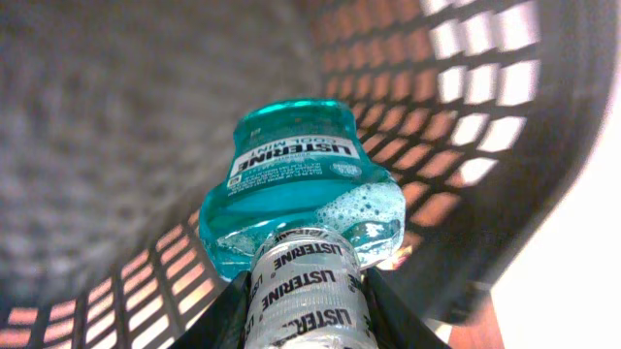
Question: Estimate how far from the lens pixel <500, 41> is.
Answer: roughly 20.4cm

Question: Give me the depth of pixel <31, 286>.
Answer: roughly 26.2cm

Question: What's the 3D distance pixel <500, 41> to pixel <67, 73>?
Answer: roughly 32.0cm

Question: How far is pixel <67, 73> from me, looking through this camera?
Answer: roughly 24.7cm

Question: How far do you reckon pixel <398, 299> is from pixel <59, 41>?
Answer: roughly 30.1cm

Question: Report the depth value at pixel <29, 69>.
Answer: roughly 23.5cm

